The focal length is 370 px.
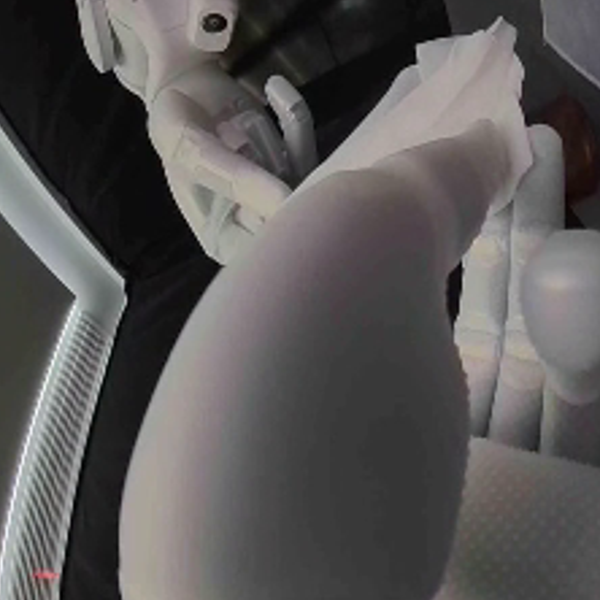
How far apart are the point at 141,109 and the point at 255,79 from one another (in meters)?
0.388

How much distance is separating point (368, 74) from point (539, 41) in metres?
0.873

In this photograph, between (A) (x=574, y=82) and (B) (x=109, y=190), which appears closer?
(A) (x=574, y=82)

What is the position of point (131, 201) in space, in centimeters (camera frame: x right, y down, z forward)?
(-67.8, -29.1, 139.2)

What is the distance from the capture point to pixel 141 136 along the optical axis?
1.194m

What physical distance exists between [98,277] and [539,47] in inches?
66.80

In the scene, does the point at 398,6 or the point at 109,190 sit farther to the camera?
the point at 109,190

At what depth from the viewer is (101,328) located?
1505 millimetres

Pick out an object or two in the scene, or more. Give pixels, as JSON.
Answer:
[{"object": "mask", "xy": [450, 98]}]

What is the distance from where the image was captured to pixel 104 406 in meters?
1.353

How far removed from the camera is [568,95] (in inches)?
9.43

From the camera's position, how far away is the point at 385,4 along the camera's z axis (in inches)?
35.10

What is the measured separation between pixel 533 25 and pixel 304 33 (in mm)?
884

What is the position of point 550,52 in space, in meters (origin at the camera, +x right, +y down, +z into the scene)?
(0.216, -0.182, 0.245)

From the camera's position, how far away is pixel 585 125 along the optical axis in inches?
8.62

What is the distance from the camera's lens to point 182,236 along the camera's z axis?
1.467m

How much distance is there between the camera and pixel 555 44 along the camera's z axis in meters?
0.226
